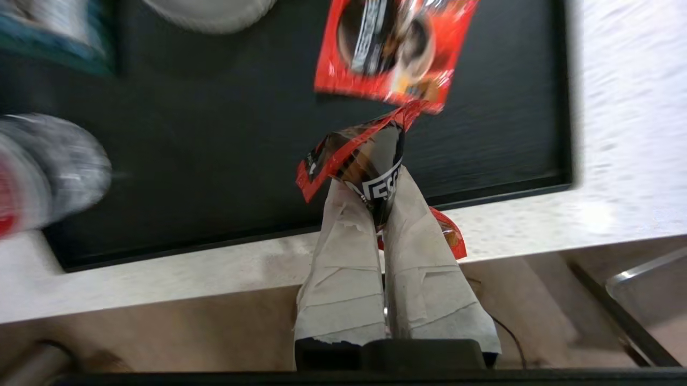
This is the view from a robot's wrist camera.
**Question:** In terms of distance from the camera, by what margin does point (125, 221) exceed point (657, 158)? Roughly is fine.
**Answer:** roughly 62 mm

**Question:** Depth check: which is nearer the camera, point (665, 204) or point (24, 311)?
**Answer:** point (665, 204)

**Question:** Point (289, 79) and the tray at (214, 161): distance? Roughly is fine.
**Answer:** roughly 76 mm

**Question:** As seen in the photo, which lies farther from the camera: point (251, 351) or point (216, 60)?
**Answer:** point (251, 351)

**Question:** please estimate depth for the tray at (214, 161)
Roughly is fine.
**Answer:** roughly 230 mm

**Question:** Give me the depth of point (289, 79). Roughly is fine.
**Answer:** roughly 205 mm

